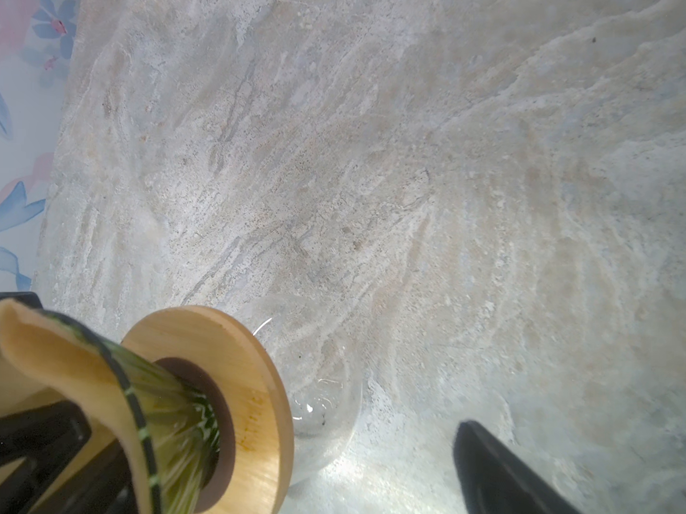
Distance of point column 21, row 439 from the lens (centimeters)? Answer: 7.8 centimeters
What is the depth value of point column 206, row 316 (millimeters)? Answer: 128 millimeters
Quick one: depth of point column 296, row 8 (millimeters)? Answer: 259 millimeters
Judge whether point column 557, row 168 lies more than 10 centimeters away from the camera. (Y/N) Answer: Y
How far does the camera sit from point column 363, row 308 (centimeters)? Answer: 23.4 centimeters
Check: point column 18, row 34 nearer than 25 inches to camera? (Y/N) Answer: Y
